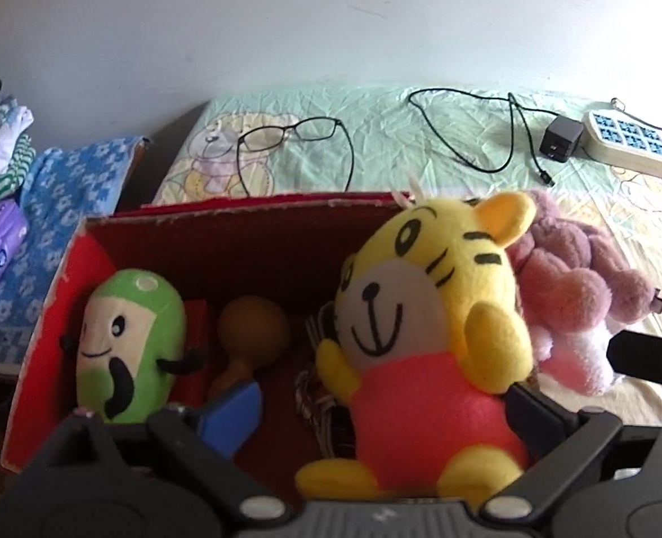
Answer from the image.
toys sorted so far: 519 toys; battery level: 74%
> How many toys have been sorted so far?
So far, 519 toys have been sorted.
> Estimate the true distance between the brown gourd located at <251, 337> and pixel <288, 45>. Tell me briefly.
About 478 millimeters, straight-line.
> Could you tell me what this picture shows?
An open gripper is in front of a red box holding a yellow tiger plush, a green plush toy and a brown gourd-shaped object, with glasses, a black cable and a power strip on a patterned cloth behind it.
> Between pixel <530, 110> and the brown gourd located at <251, 337>, which is further from where the shot was taken? Tell me briefly.
Pixel <530, 110>.
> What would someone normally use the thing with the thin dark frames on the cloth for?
Glasses like those are normally worn to help a person see more clearly.
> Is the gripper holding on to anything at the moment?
No, its jaws are open and it doesn't appear to be gripping anything.
